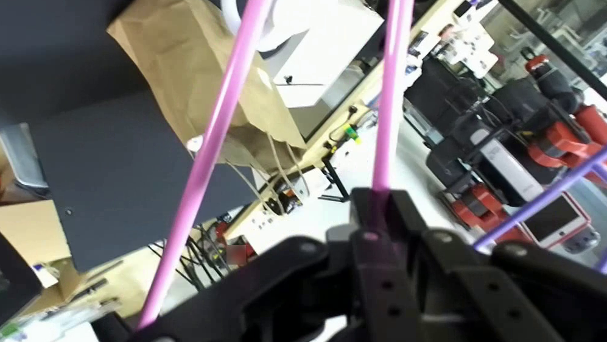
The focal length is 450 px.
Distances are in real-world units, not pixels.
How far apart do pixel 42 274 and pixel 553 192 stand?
2.356 metres

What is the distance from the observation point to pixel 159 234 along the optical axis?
887 millimetres

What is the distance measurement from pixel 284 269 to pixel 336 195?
225.0cm

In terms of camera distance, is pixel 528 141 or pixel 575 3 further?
pixel 575 3

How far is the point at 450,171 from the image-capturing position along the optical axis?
8.039ft

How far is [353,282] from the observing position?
109 millimetres

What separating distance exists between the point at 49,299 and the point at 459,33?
2356 millimetres

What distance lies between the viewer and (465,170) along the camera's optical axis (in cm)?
240.6

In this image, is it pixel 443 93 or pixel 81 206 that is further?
pixel 443 93

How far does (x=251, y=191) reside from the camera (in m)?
1.034

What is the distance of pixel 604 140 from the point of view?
2094 millimetres

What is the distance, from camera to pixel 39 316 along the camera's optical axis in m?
3.381

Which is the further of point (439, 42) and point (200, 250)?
point (200, 250)

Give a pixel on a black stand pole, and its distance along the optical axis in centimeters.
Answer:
(542, 36), 81.3 centimeters

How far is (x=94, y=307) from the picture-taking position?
4000 millimetres

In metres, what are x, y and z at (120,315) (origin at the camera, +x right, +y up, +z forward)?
(-1.815, -1.431, 4.421)

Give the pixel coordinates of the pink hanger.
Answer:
[226,94]

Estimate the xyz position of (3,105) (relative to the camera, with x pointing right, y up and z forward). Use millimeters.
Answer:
(-450, 99, 668)

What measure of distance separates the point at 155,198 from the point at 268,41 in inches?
16.14
